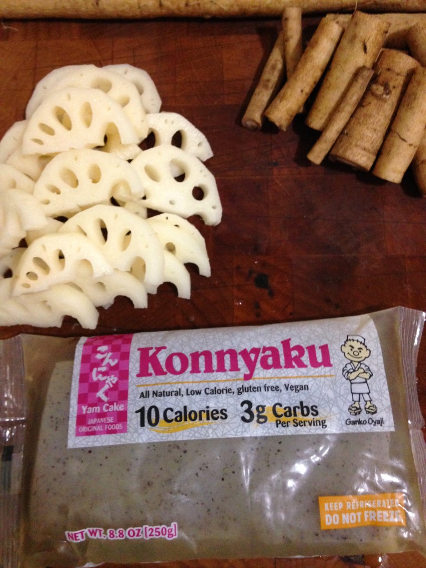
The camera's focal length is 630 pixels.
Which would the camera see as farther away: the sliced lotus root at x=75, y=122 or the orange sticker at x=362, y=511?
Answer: The sliced lotus root
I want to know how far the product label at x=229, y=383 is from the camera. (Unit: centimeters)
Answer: Around 25.7 centimeters
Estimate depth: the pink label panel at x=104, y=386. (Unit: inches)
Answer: Around 10.2 inches
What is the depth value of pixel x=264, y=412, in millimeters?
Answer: Around 251 millimeters
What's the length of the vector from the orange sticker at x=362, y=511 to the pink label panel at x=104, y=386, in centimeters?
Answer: Around 11.2 centimeters
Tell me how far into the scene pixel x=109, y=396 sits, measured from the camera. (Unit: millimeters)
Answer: Around 257 millimeters
